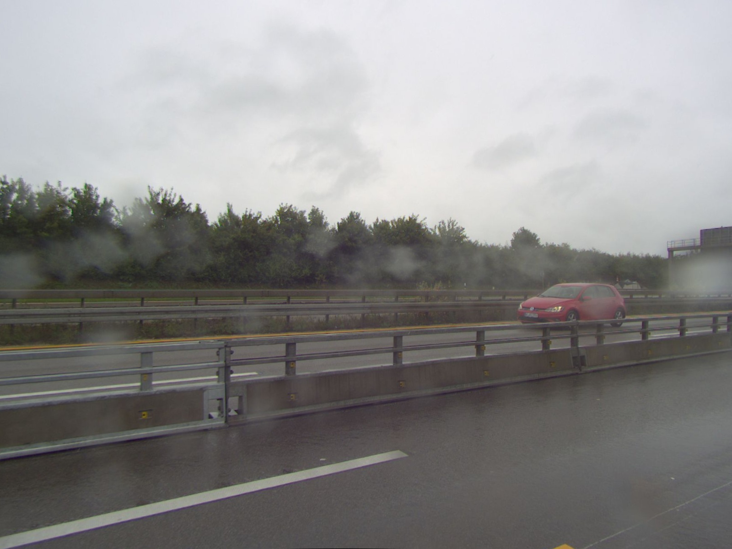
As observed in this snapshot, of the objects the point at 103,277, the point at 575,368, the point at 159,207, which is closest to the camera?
the point at 575,368

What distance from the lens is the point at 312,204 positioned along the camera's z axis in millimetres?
42061

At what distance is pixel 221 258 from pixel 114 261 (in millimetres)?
7759

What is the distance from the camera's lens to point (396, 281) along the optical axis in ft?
152

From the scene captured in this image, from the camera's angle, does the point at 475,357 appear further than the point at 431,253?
No

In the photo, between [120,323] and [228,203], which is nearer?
[120,323]

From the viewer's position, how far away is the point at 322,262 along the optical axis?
137 feet

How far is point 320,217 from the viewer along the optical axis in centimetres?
4229

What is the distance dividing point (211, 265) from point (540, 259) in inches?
1677

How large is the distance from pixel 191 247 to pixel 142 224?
422 centimetres

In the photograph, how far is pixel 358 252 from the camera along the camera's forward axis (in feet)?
147

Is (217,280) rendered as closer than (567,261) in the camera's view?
Yes

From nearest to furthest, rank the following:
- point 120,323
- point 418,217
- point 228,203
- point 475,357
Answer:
point 475,357 → point 120,323 → point 228,203 → point 418,217

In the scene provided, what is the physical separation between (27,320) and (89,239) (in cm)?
2652

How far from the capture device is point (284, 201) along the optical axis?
42.1 meters

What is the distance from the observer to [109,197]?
3342cm

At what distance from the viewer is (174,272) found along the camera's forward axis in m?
35.2

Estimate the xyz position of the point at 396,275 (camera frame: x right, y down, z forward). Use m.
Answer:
(3.14, 0.09, 46.66)

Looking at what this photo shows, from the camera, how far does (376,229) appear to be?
4681 cm

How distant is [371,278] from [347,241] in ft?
15.2

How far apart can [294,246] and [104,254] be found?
15.5 metres

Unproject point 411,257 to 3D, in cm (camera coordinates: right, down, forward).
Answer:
(485, -180, 4898)

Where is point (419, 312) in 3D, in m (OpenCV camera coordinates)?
(1.89, 1.30, 16.10)
